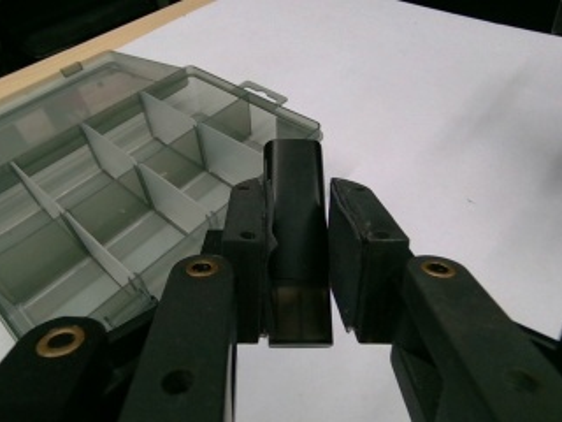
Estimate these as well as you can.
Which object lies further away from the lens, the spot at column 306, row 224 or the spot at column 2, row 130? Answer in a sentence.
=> From the camera's viewpoint, the farther of the spot at column 306, row 224 and the spot at column 2, row 130 is the spot at column 2, row 130.
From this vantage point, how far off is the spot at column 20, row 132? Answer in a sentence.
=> The depth at the spot at column 20, row 132 is 0.304 m.
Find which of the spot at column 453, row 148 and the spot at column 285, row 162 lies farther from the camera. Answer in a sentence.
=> Between the spot at column 285, row 162 and the spot at column 453, row 148, the one that lies farther from the camera is the spot at column 453, row 148.
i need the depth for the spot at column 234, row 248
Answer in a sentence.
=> The depth of the spot at column 234, row 248 is 0.076 m.
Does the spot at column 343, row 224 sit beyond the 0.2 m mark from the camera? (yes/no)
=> no
